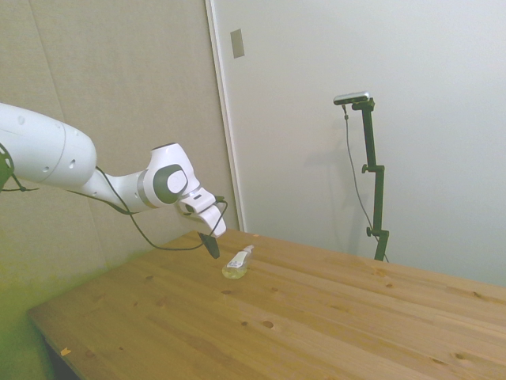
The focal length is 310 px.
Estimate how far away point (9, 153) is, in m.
0.433
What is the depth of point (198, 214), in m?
0.778
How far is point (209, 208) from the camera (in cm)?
78.2
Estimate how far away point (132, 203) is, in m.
0.724
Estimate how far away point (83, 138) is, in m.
0.532
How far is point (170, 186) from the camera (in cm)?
70.3
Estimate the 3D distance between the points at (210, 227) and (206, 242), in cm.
12.3
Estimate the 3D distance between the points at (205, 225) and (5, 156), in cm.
45.9
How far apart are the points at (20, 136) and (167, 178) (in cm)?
29.4
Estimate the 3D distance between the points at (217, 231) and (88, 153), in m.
0.354
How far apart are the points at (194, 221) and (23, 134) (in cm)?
46.3
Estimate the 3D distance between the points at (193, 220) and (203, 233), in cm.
4.8
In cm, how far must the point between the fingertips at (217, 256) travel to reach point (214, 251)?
2.9
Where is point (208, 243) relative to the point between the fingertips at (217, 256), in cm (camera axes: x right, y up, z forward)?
-2.3, 4.2, -3.0
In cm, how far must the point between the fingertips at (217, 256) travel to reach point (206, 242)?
5.7
